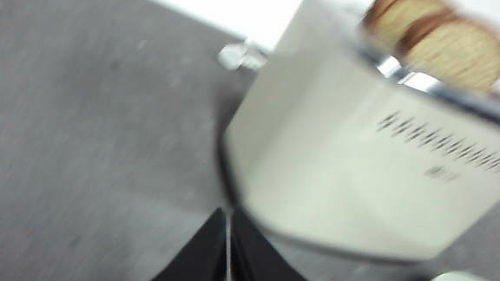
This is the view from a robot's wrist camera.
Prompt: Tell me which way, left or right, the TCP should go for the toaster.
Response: I'm going with right.

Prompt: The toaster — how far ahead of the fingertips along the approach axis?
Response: 0.160 meters forward.

